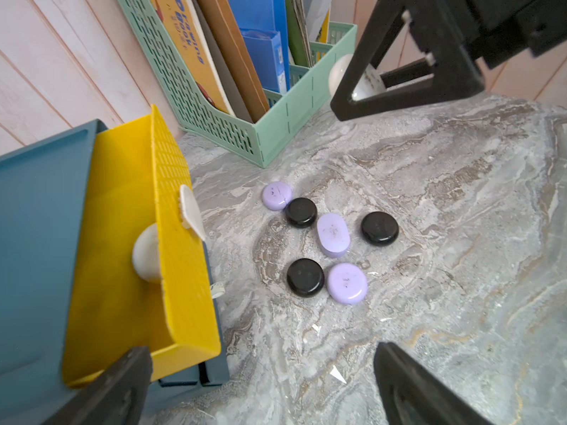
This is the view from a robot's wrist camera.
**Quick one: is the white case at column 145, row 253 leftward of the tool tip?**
yes

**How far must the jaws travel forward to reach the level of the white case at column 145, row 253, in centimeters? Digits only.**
8.3

